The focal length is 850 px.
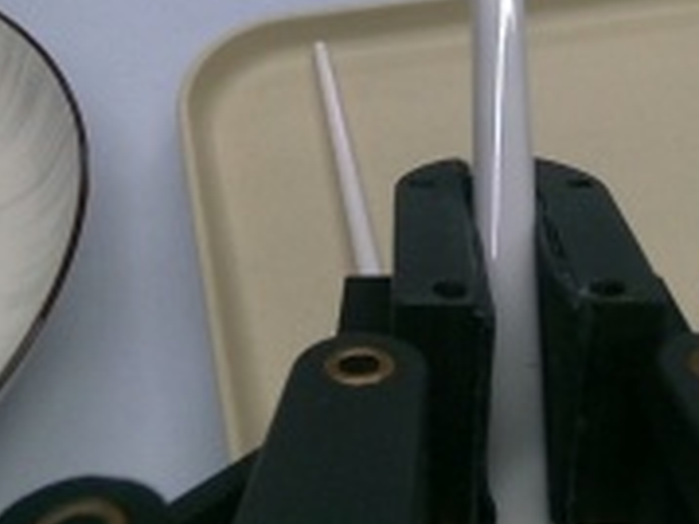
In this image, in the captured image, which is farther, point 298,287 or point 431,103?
point 431,103

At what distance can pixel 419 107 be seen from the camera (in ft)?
0.77

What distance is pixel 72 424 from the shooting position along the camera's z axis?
185mm

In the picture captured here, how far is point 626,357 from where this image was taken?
7.0 centimetres

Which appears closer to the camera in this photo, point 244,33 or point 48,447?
point 48,447

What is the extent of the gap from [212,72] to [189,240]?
5.1cm

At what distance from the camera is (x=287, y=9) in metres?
0.26

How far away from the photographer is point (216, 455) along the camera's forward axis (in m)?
0.18

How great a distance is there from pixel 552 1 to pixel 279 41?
0.285 ft

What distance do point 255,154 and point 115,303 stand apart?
0.05 metres

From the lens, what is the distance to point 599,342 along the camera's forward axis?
0.07 metres

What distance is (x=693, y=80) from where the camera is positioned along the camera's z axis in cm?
24.5

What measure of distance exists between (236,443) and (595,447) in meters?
0.11

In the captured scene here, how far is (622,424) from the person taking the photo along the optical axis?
0.07 meters

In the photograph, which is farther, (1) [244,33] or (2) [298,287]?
(1) [244,33]

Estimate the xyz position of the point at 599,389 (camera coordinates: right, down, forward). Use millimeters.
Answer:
(21, 11, 71)

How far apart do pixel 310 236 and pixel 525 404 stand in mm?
130

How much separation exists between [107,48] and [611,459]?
21.5cm

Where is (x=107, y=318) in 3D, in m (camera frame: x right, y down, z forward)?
(-0.055, 0.013, 0.200)

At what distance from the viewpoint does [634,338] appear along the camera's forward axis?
0.07 m

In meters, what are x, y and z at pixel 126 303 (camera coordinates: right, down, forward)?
(-0.052, 0.009, 0.203)
